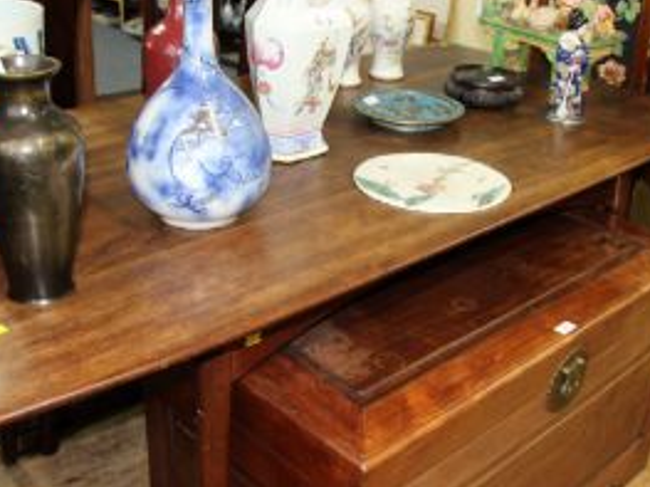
<question>Estimate how far from the lens the tall white vase at (297, 40) is. Answer in a sentence.</question>
<answer>The tall white vase at (297, 40) lies at roughly 6.5 feet from the camera.</answer>
<question>From this vantage point, how far off is the shallow ceramic dish at (431, 181)? Answer in a sentence.</question>
<answer>The depth of the shallow ceramic dish at (431, 181) is 6.8 feet.</answer>
<question>Distance from camera to the surface at (260, 465) minus distance to the bronze vase at (30, 176): what is it? Answer in a sentence.</question>
<answer>The distance from the camera to the surface at (260, 465) minus the distance to the bronze vase at (30, 176) comes out to 1.4 feet.</answer>
<question>What depth does the camera see the painted ceramic jar at (198, 124) at? Answer in a sentence.</question>
<answer>Measured from the camera, the painted ceramic jar at (198, 124) is 5.7 feet away.</answer>
<question>How far into the scene is the surface at (55, 147), counting from the camera? Tell me briefly.</question>
<answer>The surface at (55, 147) sits 5.1 feet from the camera.</answer>
<question>Figure out whether the surface at (310, 6) or the surface at (117, 327) is nearer the camera. Answer in a sentence.</question>
<answer>Out of the surface at (117, 327) and the surface at (310, 6), closest to the camera is the surface at (117, 327).</answer>
<question>How far is the bronze vase at (30, 176) to the tall white vase at (297, 40)? Answer in a sentence.</question>
<answer>Measured in 3D, the distance from the bronze vase at (30, 176) to the tall white vase at (297, 40) is 1.8 feet.</answer>
